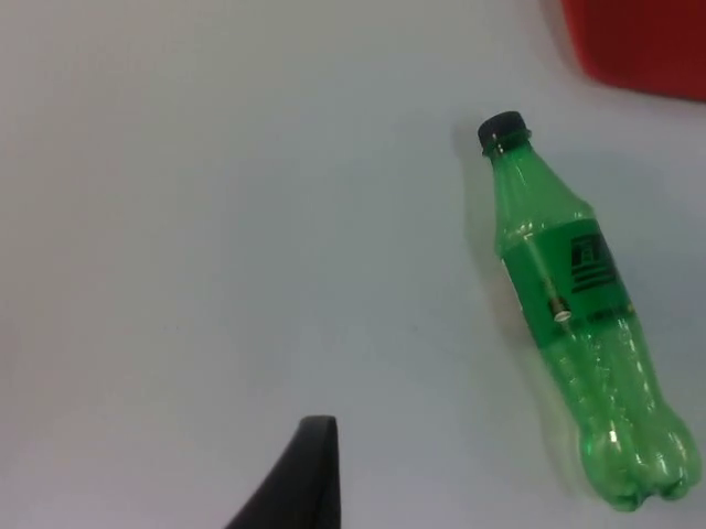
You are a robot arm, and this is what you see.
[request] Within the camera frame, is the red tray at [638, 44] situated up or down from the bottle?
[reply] up
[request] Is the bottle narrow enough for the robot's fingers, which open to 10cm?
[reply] yes
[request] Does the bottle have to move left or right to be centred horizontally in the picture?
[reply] left
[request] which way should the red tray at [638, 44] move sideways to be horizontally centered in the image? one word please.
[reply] left
